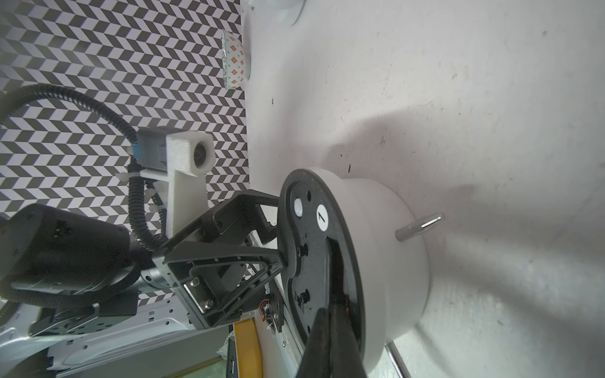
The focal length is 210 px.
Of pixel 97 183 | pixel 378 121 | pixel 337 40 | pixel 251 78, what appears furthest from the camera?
pixel 97 183

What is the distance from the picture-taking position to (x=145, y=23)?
0.51 m

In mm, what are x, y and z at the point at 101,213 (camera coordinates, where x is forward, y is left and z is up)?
(554, 565, -38)

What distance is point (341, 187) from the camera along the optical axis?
101 millimetres

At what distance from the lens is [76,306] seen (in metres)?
0.20

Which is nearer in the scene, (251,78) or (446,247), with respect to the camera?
(446,247)

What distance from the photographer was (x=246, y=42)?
1.643 feet

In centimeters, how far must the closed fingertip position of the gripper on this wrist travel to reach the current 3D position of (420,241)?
6.1

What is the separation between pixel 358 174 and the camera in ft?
0.51

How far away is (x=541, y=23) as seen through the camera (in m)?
0.07

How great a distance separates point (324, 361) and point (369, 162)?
113 millimetres

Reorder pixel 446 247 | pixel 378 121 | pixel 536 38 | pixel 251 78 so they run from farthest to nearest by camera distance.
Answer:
pixel 251 78, pixel 378 121, pixel 446 247, pixel 536 38

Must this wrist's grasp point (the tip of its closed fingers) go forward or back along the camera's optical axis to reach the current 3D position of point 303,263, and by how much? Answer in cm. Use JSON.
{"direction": "forward", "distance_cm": 3.2}

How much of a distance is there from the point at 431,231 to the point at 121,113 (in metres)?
0.73

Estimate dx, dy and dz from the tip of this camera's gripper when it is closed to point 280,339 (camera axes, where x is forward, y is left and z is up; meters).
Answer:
(0.307, 0.069, -0.203)

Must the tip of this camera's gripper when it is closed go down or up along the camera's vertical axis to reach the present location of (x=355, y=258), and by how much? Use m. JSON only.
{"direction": "up", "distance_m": 0.028}

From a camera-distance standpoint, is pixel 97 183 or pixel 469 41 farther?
pixel 97 183

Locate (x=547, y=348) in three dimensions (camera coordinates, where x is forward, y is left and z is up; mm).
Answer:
(72, -79, -48)

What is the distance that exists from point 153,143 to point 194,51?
1.817 feet

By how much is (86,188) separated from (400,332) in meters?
0.76

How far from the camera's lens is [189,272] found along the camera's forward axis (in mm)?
158

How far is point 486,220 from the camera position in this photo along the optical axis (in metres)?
0.09

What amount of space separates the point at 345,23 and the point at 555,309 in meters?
0.19

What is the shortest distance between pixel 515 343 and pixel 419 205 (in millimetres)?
62

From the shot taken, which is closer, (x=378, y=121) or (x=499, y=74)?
(x=499, y=74)

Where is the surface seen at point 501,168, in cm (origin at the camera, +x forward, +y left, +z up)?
(8.1, -7.1, 1.1)

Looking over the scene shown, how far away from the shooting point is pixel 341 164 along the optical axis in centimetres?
17.6
